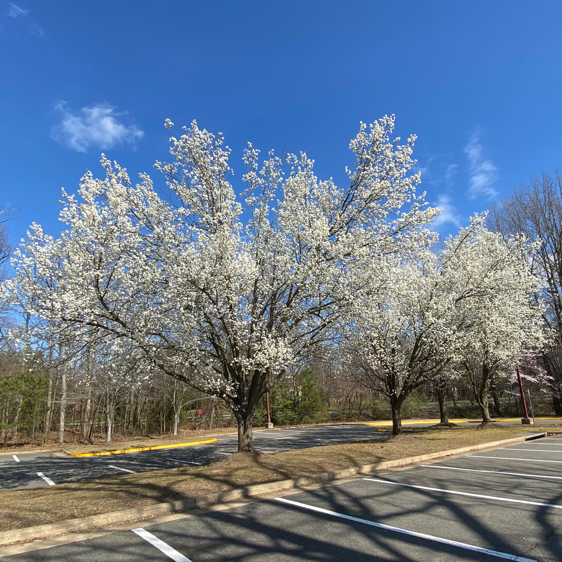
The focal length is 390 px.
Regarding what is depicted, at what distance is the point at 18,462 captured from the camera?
47.3ft

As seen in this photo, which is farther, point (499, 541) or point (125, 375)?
point (125, 375)

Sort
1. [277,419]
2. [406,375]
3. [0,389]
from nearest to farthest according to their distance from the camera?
1. [406,375]
2. [0,389]
3. [277,419]

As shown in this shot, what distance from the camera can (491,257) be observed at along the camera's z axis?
51.2 feet

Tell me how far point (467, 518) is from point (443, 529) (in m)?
0.59

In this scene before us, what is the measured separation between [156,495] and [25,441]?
66.8ft

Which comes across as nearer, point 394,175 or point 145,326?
point 145,326

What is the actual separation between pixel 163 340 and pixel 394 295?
6990 mm

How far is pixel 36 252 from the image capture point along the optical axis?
27.3ft

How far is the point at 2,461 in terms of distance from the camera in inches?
586

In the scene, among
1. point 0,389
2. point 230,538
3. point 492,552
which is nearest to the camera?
point 492,552

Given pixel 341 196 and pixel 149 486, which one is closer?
pixel 149 486

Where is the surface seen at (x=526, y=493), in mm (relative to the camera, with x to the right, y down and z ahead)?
(3925, 3399, 6195)

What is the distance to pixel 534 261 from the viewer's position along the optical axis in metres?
25.8

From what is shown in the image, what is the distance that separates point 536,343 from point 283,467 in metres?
13.9

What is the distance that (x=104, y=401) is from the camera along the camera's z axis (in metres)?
22.4

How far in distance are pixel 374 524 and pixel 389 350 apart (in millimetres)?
9026

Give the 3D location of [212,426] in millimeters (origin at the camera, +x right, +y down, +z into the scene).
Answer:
(-4752, 10130, 26984)

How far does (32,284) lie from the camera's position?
8141 mm

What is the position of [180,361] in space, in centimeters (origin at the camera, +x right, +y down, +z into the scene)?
(-230, 184, 888)

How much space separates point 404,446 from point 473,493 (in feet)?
18.2

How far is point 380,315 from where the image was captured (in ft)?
39.5

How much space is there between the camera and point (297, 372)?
26078 millimetres
